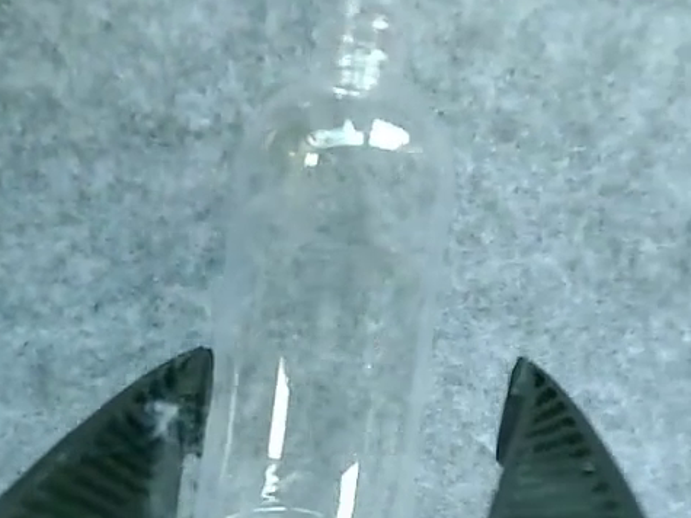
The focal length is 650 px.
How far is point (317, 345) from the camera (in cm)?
14.8
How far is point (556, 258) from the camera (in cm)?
15.9
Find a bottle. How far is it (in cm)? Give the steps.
Position in the image: (342, 191)
Edges: (221, 287), (432, 310)
Apparent span = sqrt((432 - 221)**2 + (310 - 287)**2) = 212 px
Real span ~ 5.0 cm
Distance = focal length * real span / apparent span = 650 * 5.0 / 212 = 15.3 cm
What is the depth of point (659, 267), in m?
0.164
